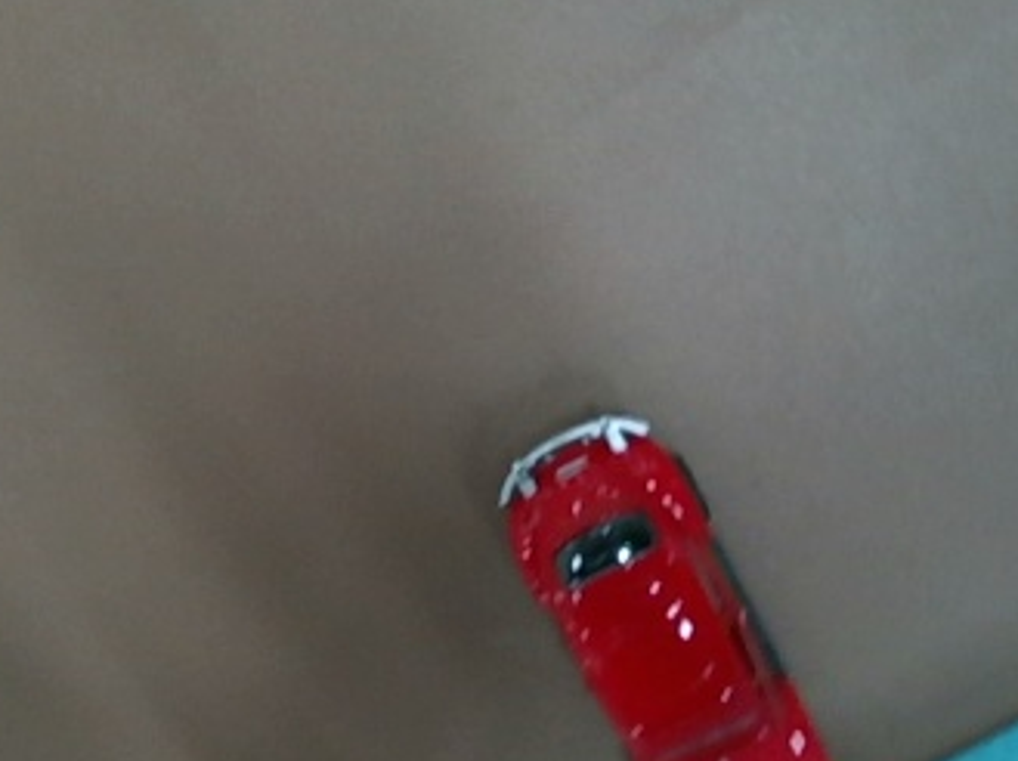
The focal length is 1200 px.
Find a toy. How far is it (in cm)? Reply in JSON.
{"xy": [617, 552], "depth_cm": 27.4}
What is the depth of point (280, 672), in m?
0.312
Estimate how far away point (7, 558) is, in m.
0.311
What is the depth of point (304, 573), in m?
0.306
